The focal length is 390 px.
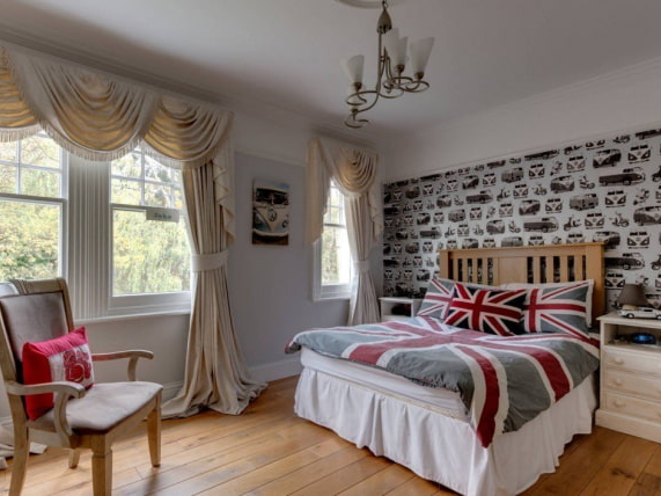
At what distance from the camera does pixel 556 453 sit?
222 cm

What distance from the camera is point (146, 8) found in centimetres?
211

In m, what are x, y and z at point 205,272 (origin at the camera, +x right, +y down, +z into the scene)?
(-1.01, 0.20, 3.04)

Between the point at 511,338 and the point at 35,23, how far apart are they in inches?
144

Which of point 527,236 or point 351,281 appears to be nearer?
point 527,236

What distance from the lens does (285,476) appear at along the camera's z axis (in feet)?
6.65

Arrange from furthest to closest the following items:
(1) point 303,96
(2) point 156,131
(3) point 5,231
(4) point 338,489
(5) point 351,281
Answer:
(5) point 351,281 → (1) point 303,96 → (2) point 156,131 → (3) point 5,231 → (4) point 338,489

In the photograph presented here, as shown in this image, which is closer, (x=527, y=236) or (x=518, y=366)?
(x=518, y=366)

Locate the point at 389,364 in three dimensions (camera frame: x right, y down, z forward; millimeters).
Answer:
(322, 646, 2162)

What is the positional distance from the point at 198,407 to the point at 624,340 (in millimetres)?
3133

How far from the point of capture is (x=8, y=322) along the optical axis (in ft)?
5.57

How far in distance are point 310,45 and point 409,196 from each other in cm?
232

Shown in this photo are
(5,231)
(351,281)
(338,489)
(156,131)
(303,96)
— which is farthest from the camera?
(351,281)

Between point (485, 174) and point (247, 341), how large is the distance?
279cm

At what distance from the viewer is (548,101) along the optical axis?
3442 mm

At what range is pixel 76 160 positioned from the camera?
8.33 feet

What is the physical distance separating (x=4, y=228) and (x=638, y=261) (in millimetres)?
4381

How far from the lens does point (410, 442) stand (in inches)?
83.2

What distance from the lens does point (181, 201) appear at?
3.06 metres

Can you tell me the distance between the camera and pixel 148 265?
2.91 meters

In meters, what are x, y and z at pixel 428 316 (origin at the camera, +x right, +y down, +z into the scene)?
(0.86, 0.61, 3.45)

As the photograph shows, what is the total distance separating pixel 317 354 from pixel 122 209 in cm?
178

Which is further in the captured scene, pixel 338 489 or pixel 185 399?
pixel 185 399
